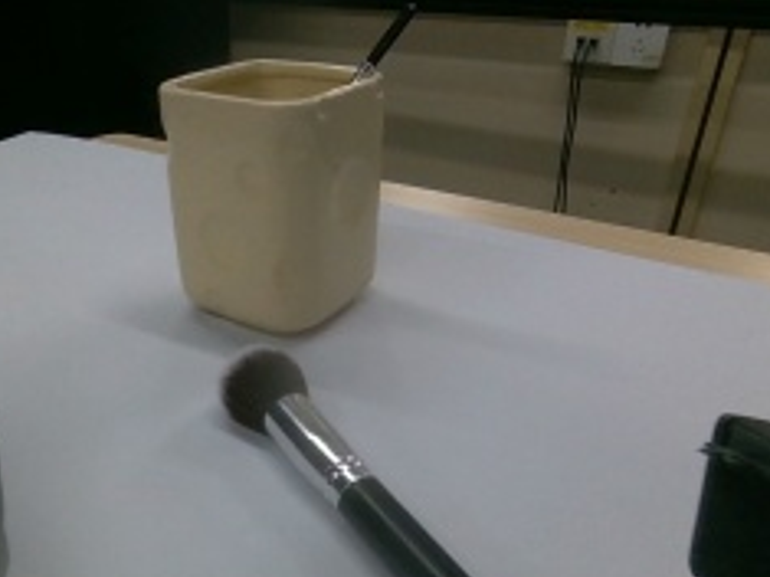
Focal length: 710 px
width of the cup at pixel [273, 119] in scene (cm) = 9.7
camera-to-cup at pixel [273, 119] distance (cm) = 28.1
